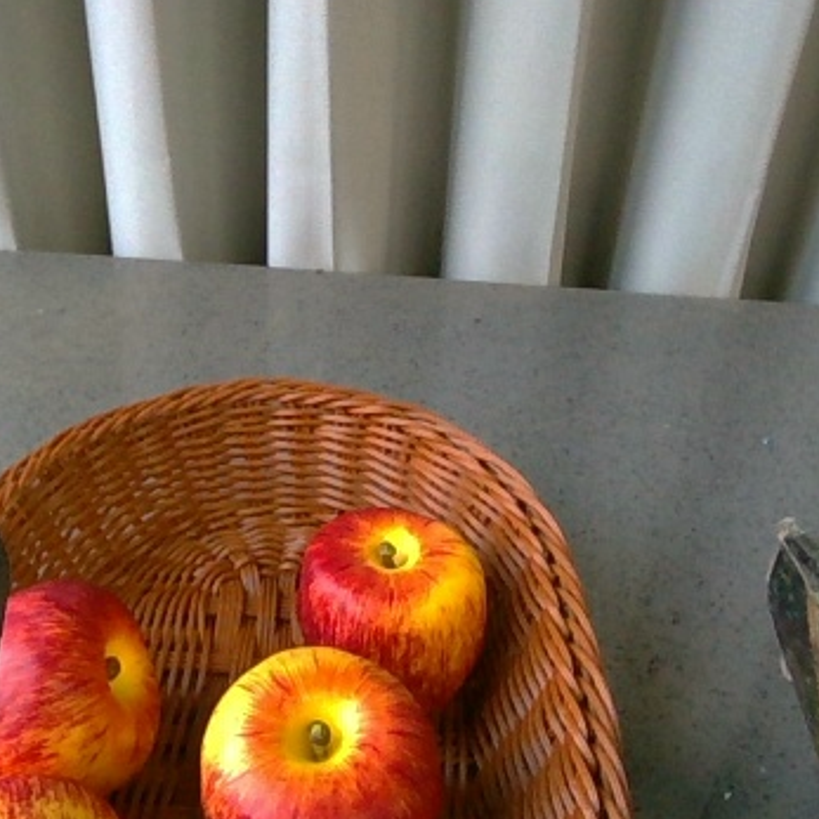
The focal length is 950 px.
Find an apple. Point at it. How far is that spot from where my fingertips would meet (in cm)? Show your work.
Where the fingertips would meet: at (374, 558), depth ≈ 10.2 cm
Apple: at (319, 749), depth ≈ 27.3 cm
Forward = object depth − fingertip depth = 27.3 − 10.2 = 17.1 cm
Right of the fingertips ≈ -0.1 cm
Down from the fingertips ≈ 9.2 cm
Total distance = √(forward² + right² + down²) = √(17.1² + (-0.1)² + 9.2²) = 19.4 cm
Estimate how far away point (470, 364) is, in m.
0.591
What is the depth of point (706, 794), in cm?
34.0
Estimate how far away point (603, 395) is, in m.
0.563
